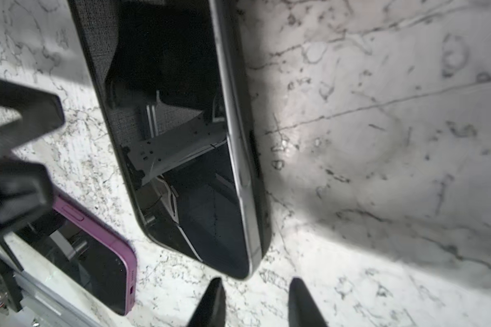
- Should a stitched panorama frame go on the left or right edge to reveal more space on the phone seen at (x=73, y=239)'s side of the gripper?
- Left.
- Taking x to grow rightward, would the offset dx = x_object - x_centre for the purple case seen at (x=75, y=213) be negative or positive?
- Negative.
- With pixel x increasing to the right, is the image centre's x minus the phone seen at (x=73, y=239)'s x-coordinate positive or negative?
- Positive.
